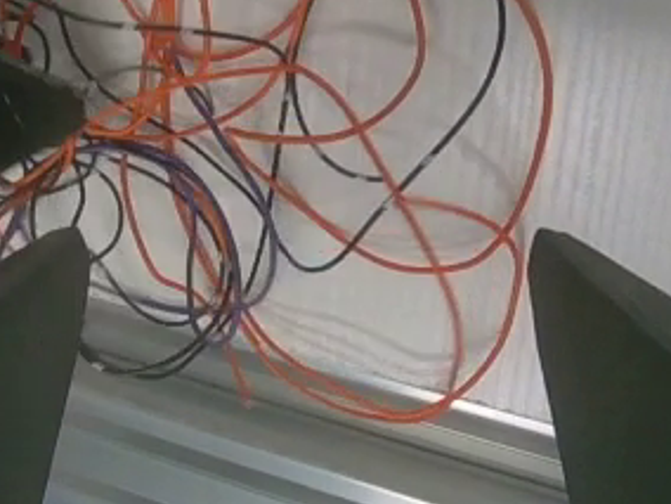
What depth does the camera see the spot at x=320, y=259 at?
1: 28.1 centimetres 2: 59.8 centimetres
1
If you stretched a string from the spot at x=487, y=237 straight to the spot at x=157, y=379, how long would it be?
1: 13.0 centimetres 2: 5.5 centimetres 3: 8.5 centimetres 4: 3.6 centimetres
1
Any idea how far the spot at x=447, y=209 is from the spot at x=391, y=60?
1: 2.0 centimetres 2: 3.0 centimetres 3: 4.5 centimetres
3
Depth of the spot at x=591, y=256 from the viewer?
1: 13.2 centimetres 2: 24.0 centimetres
1
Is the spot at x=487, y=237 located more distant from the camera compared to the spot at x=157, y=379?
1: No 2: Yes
1
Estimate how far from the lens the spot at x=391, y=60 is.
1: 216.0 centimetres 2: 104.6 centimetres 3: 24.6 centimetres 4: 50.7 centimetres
3
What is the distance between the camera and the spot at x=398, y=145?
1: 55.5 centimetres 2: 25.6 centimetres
2
